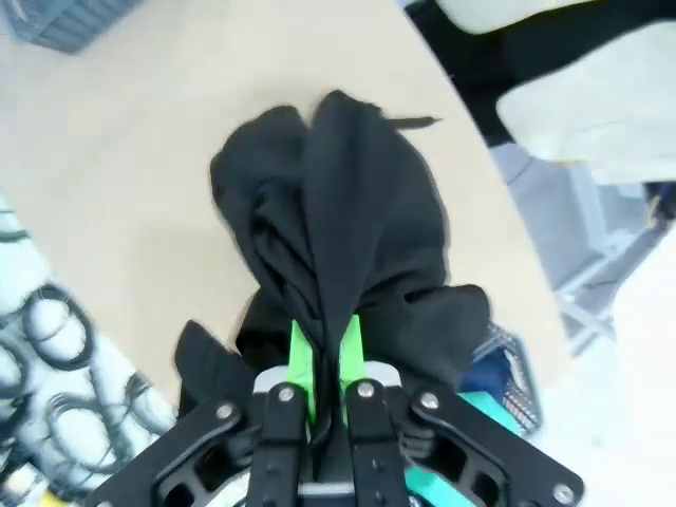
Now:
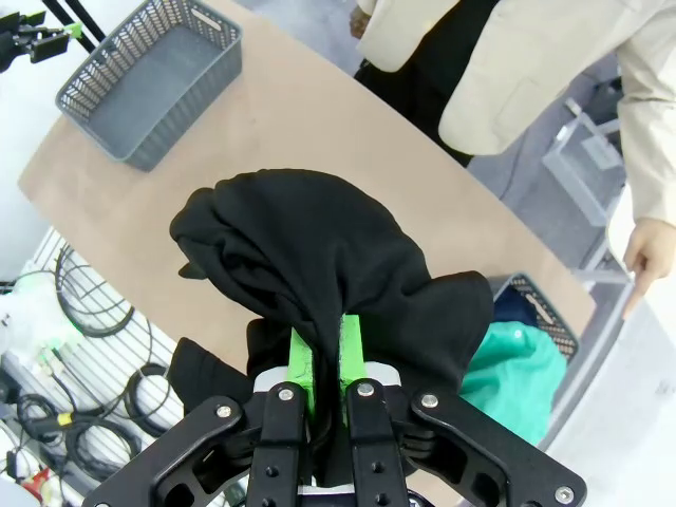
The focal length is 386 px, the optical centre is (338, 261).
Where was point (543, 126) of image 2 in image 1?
hidden
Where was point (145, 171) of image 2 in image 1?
[66, 53]
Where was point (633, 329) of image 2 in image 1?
[589, 366]
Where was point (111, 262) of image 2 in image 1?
[9, 164]
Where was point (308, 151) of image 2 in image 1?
[288, 73]
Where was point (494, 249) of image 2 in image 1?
[490, 278]
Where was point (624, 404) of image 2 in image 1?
[553, 440]
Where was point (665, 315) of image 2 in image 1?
[636, 397]
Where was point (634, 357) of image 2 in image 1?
[579, 397]
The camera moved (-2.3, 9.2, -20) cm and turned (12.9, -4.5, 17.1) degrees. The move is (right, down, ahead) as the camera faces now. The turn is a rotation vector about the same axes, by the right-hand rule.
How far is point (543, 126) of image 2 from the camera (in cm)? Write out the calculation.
In image 1: hidden, so can't triangulate
Depth by eye ≈ 170.5 cm
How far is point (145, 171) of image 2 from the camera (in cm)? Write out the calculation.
In image 1: (66, 53)
Lens distortion: too large to triangulate
Depth by eye ≈ 62.7 cm
